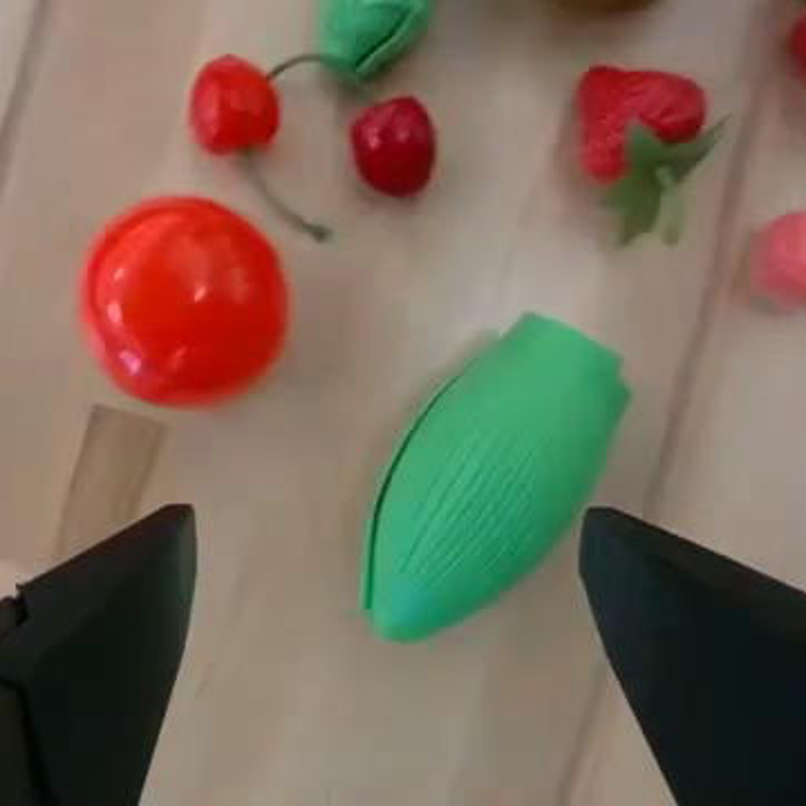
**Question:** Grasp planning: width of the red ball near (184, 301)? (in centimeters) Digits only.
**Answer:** 5.1

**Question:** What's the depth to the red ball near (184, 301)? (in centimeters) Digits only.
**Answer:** 17.4

